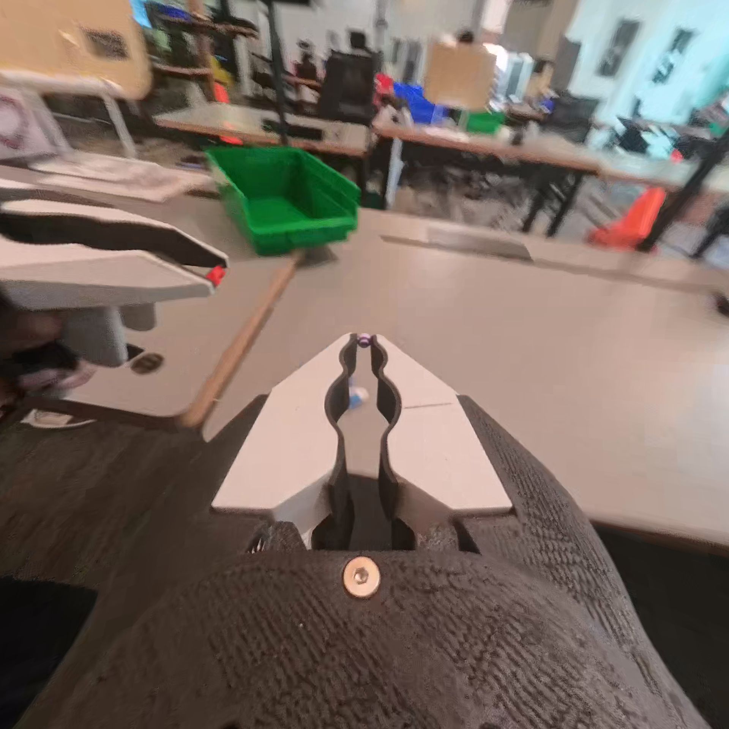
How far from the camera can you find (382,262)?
25.77 inches

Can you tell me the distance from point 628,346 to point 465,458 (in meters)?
0.64

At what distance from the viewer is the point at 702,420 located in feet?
1.42

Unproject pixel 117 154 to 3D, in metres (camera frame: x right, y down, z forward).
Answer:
(-2.634, -2.241, 3.262)

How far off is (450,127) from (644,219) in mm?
2605

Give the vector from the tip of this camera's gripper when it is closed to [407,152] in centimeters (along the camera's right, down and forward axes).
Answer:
(23.6, -114.2, 151.6)

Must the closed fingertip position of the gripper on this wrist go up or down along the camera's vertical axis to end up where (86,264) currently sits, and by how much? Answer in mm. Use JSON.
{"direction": "up", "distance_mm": 23}

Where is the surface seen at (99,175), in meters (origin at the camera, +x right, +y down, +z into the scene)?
(-0.630, -0.450, 0.727)

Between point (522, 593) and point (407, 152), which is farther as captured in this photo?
point (407, 152)

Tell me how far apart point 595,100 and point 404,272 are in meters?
3.89

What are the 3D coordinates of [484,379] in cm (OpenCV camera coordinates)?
(17.5, 2.2, 44.6)

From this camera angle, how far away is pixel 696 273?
78.5 centimetres

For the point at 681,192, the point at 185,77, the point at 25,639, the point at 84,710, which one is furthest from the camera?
the point at 185,77

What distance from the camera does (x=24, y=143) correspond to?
2.490 feet

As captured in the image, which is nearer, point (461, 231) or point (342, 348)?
point (342, 348)

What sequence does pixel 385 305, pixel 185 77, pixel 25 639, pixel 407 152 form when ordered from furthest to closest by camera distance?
pixel 185 77
pixel 407 152
pixel 385 305
pixel 25 639

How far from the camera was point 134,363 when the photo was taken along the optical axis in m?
0.35

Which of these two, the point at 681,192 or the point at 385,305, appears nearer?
the point at 385,305

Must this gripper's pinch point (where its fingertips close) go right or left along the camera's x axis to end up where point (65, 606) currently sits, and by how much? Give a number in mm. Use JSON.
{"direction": "left", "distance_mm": 325}

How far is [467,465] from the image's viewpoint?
0.07m

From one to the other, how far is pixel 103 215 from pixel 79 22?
908 millimetres

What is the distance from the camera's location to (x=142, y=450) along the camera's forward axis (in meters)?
1.08

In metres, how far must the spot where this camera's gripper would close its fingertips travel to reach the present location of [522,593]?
0.12

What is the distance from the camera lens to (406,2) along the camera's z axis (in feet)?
16.04

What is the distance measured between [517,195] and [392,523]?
4459mm

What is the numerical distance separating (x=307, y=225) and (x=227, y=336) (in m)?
0.27

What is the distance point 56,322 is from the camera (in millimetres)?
131
